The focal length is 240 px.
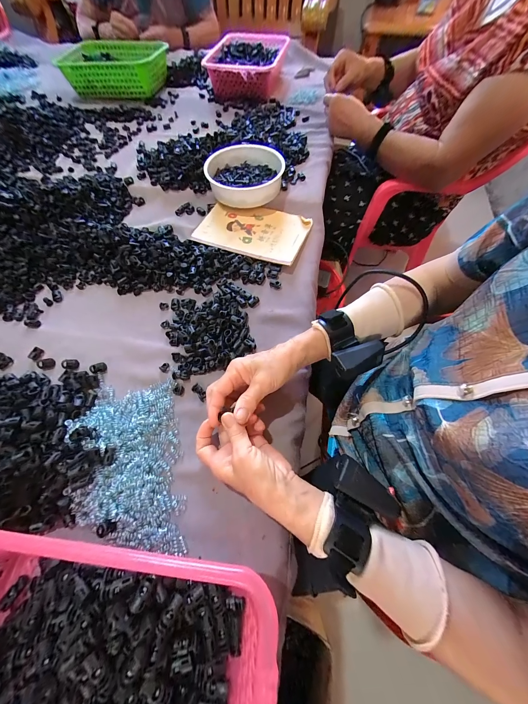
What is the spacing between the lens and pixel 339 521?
0.751 feet

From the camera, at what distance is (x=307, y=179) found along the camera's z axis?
1.829 ft

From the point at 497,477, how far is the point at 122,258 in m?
0.548

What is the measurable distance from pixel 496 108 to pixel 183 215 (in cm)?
63.2

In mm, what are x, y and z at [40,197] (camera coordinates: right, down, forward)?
(-433, -299, 473)

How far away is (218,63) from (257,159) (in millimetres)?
448

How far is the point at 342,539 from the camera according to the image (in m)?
0.220

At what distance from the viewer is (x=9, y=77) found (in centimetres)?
81.3

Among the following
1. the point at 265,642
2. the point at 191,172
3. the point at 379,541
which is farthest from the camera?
the point at 191,172

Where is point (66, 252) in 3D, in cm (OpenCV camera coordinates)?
(-36.7, -18.5, 45.3)

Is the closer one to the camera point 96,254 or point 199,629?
point 199,629

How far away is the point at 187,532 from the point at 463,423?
298 millimetres

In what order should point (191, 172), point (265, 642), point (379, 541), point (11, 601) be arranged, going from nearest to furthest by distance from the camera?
point (265, 642), point (379, 541), point (11, 601), point (191, 172)

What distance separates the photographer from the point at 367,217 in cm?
70.0

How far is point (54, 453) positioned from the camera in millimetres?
283

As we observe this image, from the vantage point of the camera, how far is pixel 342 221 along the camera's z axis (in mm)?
743

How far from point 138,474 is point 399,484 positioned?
1.002 feet

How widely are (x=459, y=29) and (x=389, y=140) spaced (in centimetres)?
24.5

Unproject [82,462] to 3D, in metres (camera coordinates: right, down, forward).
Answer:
(-0.213, 0.130, 0.287)

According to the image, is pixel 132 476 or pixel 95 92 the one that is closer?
pixel 132 476

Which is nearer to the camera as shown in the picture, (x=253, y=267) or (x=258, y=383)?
(x=258, y=383)

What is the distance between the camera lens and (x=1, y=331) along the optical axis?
401mm

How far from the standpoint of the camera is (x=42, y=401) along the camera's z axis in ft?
1.064
